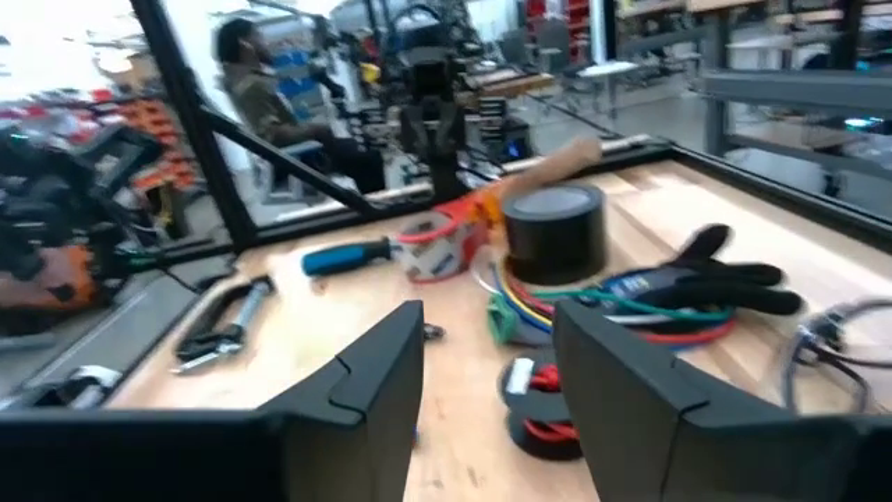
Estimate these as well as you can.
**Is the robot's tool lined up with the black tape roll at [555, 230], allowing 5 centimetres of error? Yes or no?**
No

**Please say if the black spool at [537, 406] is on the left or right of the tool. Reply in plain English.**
The lateral correction needed for the black spool at [537, 406] is to the right.

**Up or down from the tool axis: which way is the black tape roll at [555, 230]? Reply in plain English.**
To aim directly at the black tape roll at [555, 230], the end effector must shift, in its own frame, down.

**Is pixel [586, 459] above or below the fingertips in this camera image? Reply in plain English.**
Pixel [586, 459] appears below the fingertips in the camera image.

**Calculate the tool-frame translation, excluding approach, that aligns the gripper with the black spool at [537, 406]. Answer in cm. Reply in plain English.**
The alignment correction needed for the black spool at [537, 406] in the tool frame is 4.4 centimetres to the right and 12.6 centimetres down.

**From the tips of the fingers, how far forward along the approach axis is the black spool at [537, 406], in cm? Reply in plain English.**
In the pointing direction, the distance still to close between the jaws and the black spool at [537, 406] is 12.4 centimetres.

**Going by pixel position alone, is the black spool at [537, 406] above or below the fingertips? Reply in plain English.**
In the frame, the black spool at [537, 406] is below the fingertips.

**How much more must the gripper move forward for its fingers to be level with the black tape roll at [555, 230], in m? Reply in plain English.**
The fingertips would draw even with the black tape roll at [555, 230] after a forward move of 0.311 metres.

